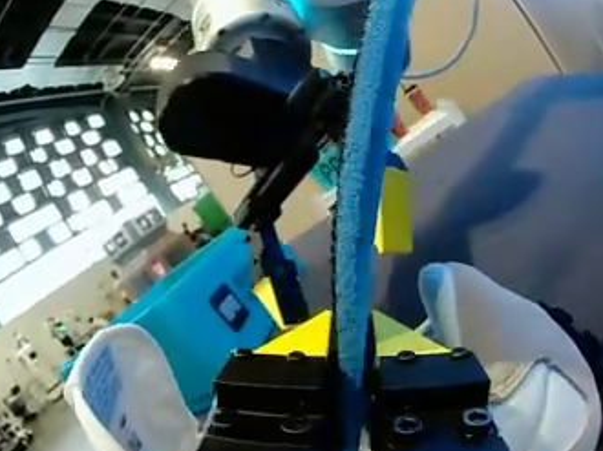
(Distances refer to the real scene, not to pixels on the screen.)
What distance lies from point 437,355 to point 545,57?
7.061ft

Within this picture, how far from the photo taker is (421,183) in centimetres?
68.3

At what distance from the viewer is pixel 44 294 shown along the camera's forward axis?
6055 mm

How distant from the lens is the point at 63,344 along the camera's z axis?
601.8 cm

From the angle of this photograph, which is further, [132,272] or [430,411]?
[132,272]

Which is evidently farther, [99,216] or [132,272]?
[99,216]

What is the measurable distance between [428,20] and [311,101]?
6.289 feet

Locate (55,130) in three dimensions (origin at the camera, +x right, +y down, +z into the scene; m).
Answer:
(-5.596, -1.847, 7.229)

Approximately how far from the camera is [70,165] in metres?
7.225

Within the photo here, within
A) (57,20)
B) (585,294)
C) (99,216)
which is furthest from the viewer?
(99,216)

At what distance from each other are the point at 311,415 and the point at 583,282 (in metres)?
0.219

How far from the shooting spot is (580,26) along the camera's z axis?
1492mm

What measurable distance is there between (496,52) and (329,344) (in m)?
2.074

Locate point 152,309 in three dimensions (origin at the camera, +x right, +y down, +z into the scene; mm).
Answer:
(-160, 93, 387)

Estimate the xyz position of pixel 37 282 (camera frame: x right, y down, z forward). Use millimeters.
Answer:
(-5003, 1259, 6029)

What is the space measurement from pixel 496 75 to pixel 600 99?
62.62 inches

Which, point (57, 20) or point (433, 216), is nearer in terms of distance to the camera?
point (433, 216)

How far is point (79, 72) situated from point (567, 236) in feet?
29.719

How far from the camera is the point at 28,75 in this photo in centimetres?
608.0

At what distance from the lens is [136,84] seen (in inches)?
323.38

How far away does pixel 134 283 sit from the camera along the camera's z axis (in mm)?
3839

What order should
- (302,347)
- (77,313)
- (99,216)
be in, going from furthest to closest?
(99,216), (77,313), (302,347)

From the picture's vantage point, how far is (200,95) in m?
0.208
